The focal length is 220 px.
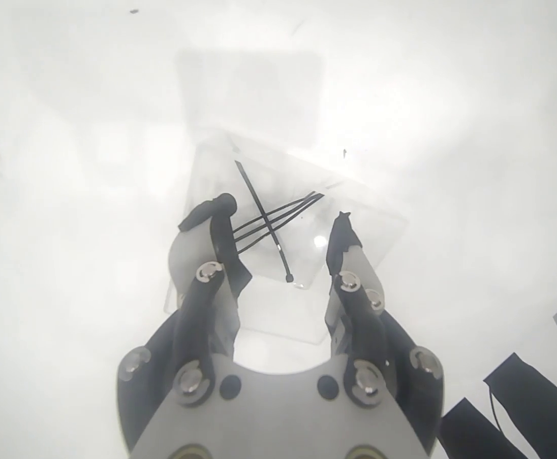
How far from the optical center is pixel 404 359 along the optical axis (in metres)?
0.064

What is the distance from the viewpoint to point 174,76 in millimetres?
107

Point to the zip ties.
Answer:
[264, 215]

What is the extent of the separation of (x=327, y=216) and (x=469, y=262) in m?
0.118

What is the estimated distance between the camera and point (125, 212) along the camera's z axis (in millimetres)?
142

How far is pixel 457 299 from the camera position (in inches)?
7.27

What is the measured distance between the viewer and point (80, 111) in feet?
0.374

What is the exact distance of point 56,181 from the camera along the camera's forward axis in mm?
132

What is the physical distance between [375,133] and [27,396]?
15.81 inches

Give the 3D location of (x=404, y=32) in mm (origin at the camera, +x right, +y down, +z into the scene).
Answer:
(57, -89, 99)

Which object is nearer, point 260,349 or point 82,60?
point 82,60

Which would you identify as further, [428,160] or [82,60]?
[428,160]

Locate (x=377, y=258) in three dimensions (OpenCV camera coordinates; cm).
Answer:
(7.3, 2.1, 16.3)

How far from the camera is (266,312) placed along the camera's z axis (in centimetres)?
18.9

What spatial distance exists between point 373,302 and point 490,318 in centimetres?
20.6

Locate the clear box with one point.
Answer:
[362,223]

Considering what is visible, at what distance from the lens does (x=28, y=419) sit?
10.44 inches

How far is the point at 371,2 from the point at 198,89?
0.085m

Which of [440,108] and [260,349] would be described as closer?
[440,108]
